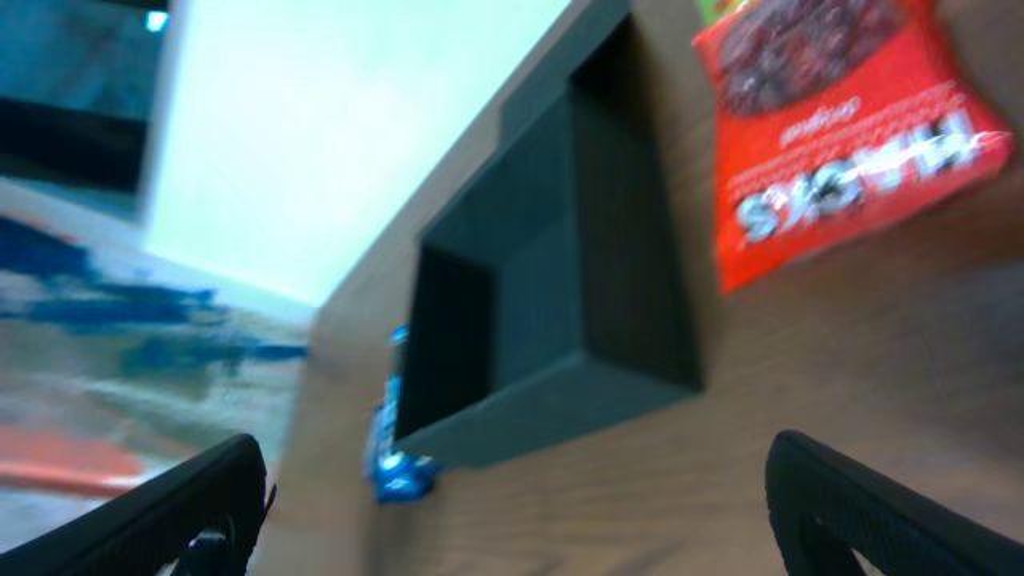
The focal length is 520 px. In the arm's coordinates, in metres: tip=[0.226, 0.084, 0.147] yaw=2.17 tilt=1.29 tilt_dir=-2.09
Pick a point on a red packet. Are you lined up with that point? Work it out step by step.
Red packet: at (858, 133)
Going straight down, the gripper lands at: (915, 553)
Offset right in the picture ≈ 0.048 m (measured parallel to the ground, though from here the point appears left of the landing spot)
Offset up in the picture ≈ 0.144 m
Picture right, in the arm's axes = (cos(yaw), sin(yaw)) = (cos(2.17), sin(2.17)) = (-0.564, 0.826)
Picture up, in the arm's axes = (-sin(yaw), cos(yaw)) = (-0.826, -0.564)
Move = offset right × picture right + offset up × picture up = 0.048 × (-0.564, 0.826) + 0.144 × (-0.826, -0.564) = (-0.146, -0.042) m
Target = tip + move = (0.226, 0.084) + (-0.146, -0.042) = (0.080, 0.042) m
Length of the move = √((-0.146)² + (-0.042)²) = 0.152 m
Lined up (within 0.02 m)? 0.152 ≥ 0.02, so no
